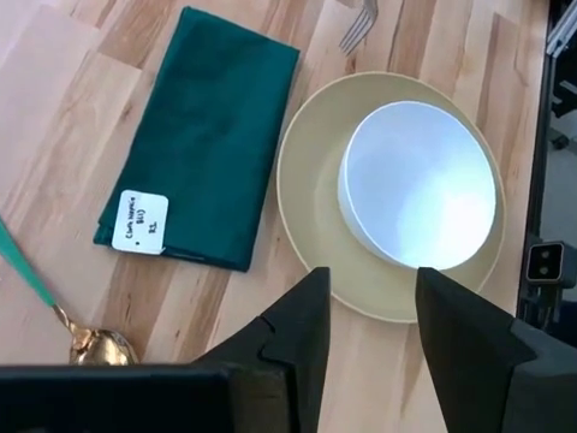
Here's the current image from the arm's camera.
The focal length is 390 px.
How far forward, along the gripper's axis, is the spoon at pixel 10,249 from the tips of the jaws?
roughly 0.164 metres
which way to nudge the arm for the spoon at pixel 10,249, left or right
left
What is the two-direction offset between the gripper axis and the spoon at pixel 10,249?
left by 0.260 metres / down by 0.063 metres
